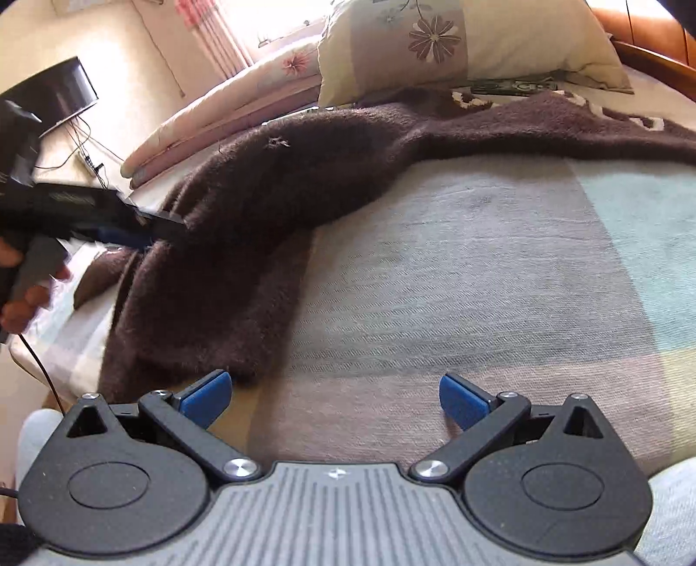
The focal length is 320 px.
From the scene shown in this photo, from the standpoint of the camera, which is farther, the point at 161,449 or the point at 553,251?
the point at 553,251

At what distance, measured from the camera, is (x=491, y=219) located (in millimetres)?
233

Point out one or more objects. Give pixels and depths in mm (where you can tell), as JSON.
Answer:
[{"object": "sweater", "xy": [270, 183]}, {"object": "rolled pink quilt", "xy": [209, 117], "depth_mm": 1072}, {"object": "flowered pillow", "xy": [456, 44], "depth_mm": 505}]

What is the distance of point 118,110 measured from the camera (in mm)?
1843

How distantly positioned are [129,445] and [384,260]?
218 millimetres

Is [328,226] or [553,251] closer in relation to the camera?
[553,251]

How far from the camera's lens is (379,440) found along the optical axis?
0.16m

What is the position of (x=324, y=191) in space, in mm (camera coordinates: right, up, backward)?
(-10, 109, -315)

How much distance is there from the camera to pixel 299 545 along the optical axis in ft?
0.14

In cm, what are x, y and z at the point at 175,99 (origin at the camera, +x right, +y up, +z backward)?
(-152.0, 191.0, -241.4)

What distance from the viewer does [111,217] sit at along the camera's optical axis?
0.728 ft

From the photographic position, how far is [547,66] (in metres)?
0.46

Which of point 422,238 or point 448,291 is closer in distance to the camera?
point 448,291

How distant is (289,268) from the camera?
0.28 meters

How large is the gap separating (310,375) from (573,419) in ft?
0.51

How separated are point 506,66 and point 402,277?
64.4 cm

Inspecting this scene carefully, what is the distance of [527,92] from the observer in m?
0.44

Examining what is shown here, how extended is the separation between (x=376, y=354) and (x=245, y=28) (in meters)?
3.35
